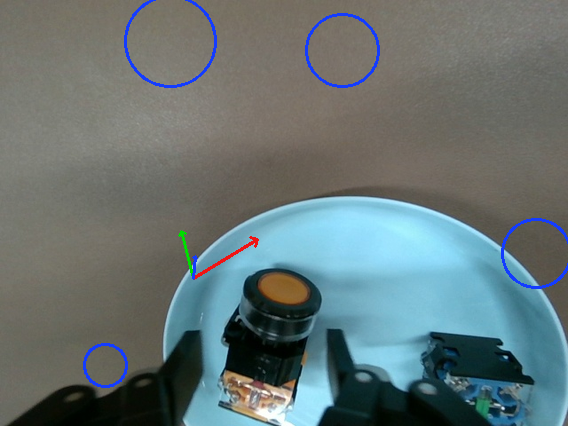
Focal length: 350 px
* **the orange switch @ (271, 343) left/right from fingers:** Right 0.4 cm.
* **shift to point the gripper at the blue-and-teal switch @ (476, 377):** Right 8.7 cm, down 0.0 cm.
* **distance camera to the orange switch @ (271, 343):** 14.4 cm.
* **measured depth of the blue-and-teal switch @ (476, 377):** 13.7 cm.
